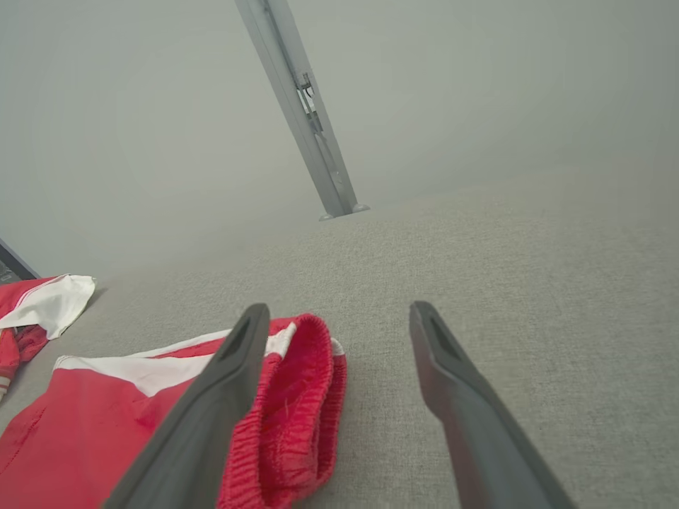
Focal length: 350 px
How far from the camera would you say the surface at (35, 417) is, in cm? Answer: Looks like 26.7 centimeters.
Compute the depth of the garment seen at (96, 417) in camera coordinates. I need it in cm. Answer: The depth is 24.1 centimeters.
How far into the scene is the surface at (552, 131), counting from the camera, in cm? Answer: Its depth is about 59.7 centimeters.
